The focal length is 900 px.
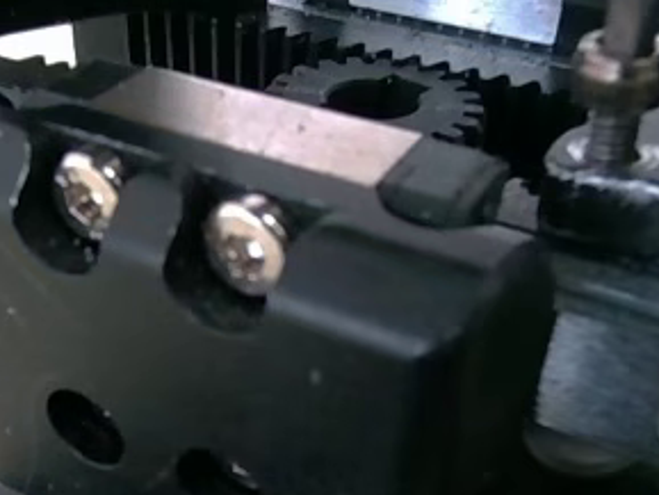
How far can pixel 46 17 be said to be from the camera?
0.070 m

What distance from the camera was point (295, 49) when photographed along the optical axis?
0.076 meters

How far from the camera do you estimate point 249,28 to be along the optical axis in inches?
3.04

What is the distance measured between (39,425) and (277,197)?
2.2 centimetres

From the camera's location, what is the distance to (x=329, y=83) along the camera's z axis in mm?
64

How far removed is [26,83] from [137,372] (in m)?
0.020

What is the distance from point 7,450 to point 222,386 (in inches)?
0.72

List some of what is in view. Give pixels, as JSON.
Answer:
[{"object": "screw", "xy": [628, 69]}]

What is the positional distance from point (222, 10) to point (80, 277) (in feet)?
0.115

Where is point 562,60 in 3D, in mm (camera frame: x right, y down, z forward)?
(18, -14, 72)

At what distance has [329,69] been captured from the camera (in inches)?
2.60

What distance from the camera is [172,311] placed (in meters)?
0.049

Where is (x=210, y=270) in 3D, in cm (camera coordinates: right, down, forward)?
(-0.7, 0.1, 5.0)

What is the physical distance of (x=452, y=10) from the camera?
0.252 ft

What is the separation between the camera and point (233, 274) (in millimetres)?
49
